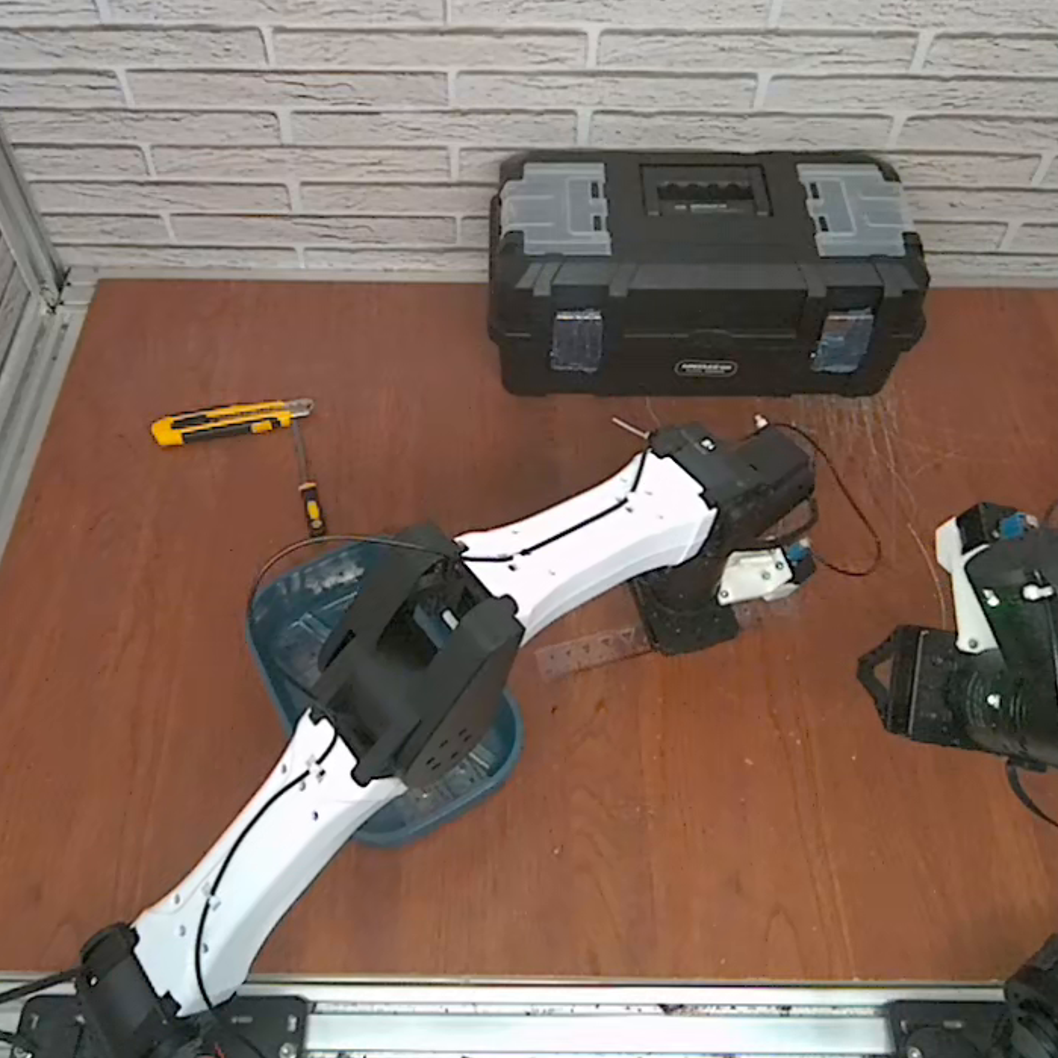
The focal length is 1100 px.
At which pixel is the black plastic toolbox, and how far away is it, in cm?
(690, 271), 99.5 cm
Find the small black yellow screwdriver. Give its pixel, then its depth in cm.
(315, 512), 102.2 cm
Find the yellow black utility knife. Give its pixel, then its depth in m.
(238, 416), 1.111 m
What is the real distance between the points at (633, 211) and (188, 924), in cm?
70.2
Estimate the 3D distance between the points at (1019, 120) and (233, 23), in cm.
78.1
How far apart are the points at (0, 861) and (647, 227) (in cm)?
75.6
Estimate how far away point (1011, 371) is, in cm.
116.5
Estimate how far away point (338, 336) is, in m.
1.181
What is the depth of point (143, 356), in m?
1.165
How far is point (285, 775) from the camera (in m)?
0.636
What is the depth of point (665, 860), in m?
0.848
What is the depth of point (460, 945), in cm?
80.6
